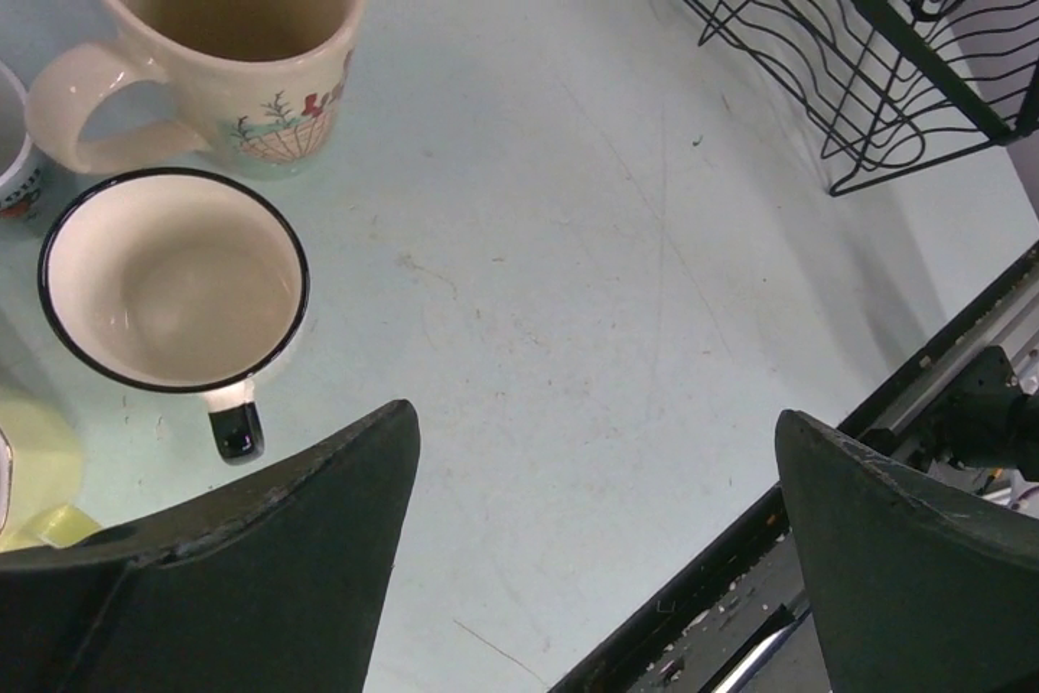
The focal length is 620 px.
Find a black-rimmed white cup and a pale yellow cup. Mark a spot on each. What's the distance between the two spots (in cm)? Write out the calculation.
Black-rimmed white cup: at (173, 282), depth: about 31.4 cm
Pale yellow cup: at (36, 455), depth: about 21.8 cm
Gap in the image plane: about 7.4 cm
Depth gap = 31.4 - 21.8 = 9.6 cm
Straight-line distance = sqrt(gap in the image plane^2 + depth gap^2) = sqrt(7.4^2 + 9.6^2) = 12.1 cm
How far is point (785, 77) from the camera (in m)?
0.514
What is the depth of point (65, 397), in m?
0.293
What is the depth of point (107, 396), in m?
0.299
